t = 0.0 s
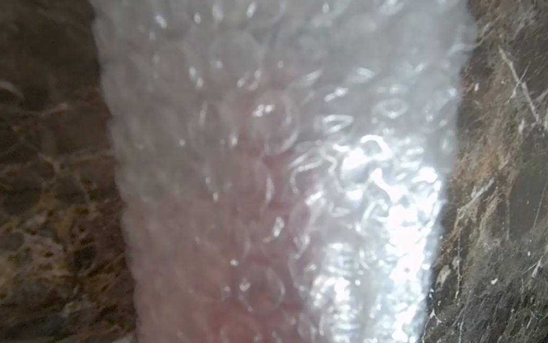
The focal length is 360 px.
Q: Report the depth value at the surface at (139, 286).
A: 10.1 cm
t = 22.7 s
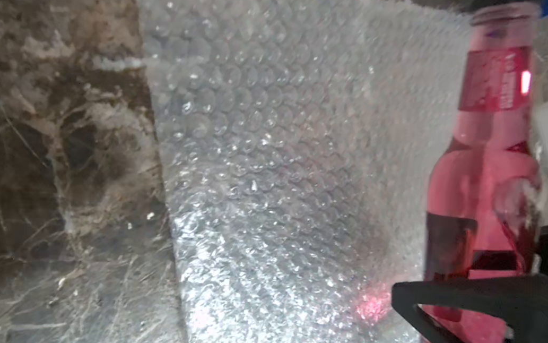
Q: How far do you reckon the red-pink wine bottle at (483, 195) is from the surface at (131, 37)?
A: 17.8 cm
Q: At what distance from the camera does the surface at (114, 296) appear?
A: 14.0 cm
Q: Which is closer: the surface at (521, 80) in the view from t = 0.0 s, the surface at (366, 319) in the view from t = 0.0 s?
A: the surface at (366, 319) in the view from t = 0.0 s
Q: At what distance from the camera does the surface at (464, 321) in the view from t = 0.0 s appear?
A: 24.5 cm
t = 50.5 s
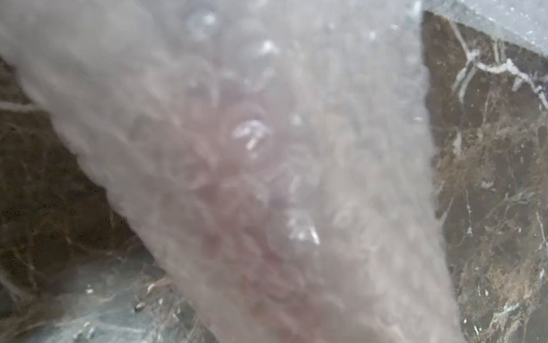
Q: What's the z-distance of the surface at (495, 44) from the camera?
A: 23.7 cm
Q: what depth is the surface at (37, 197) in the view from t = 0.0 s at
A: 8.8 cm
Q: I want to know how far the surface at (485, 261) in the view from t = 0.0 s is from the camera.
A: 24.8 cm
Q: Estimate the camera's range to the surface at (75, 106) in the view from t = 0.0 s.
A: 9.1 cm
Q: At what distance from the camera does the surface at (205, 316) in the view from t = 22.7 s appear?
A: 16.5 cm
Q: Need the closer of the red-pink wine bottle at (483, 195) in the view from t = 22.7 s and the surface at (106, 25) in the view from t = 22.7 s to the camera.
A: the surface at (106, 25) in the view from t = 22.7 s
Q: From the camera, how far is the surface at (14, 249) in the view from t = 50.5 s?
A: 10.3 cm
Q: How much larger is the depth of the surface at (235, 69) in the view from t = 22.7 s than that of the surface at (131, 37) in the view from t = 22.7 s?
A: 2.9 cm
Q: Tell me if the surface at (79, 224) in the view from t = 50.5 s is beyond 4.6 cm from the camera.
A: yep
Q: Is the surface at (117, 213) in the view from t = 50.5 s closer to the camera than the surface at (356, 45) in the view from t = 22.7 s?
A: yep
